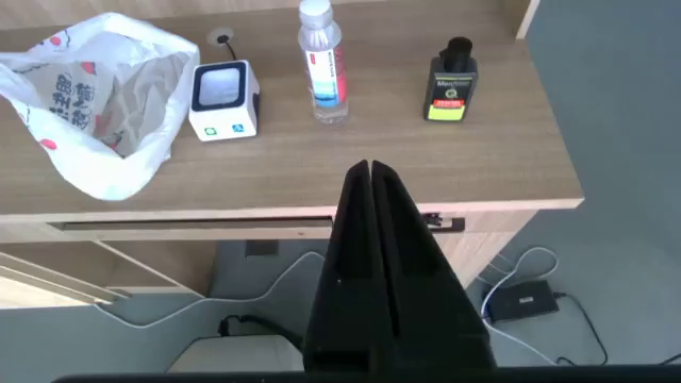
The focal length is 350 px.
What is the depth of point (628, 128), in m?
1.49
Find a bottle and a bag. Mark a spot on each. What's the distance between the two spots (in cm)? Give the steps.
Bottle: pixel (320, 36), depth ≈ 43.1 cm
Bag: pixel (96, 88), depth ≈ 62.3 cm
Offset in the image plane ≈ 41.8 cm
Depth offset = 62.3 - 43.1 = 19.2 cm
Distance = sqrt(offset in the image plane^2 + depth offset^2) = sqrt(41.8^2 + 19.2^2) = 46.0 cm
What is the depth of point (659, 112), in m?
1.52
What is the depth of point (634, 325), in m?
1.12
